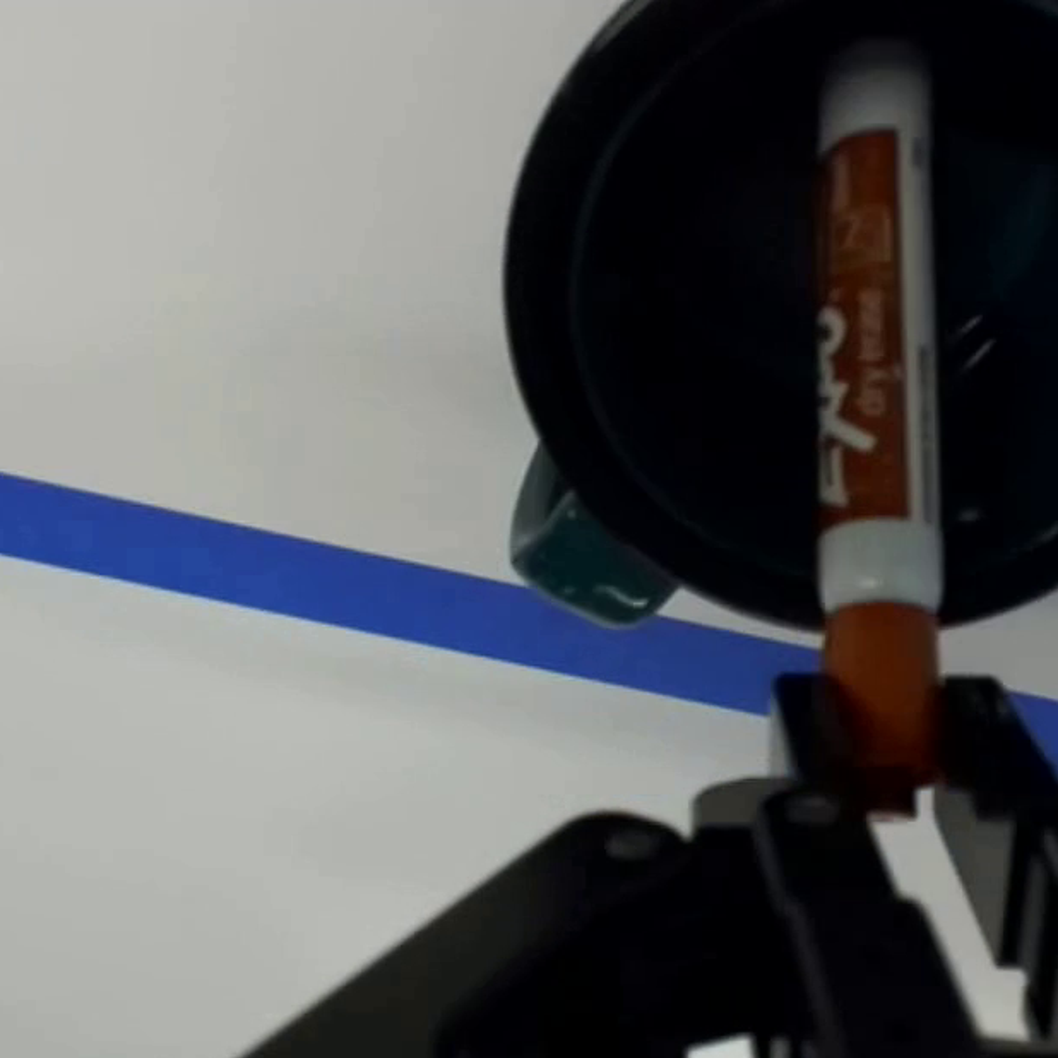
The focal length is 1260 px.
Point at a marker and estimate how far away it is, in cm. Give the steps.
Position in the image: (879, 562)
Edge pixels: (821, 427), (936, 426)
Size in pixels = √((936 - 821)² + (427 - 426)²) = 115 px
Physical size ≈ 1.6 cm
Depth = focal length × physical size / size in pixels = 1260 × 1.6 / 115 = 17.5 cm
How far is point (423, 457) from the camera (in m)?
0.29
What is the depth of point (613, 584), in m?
0.21
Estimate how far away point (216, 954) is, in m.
0.38
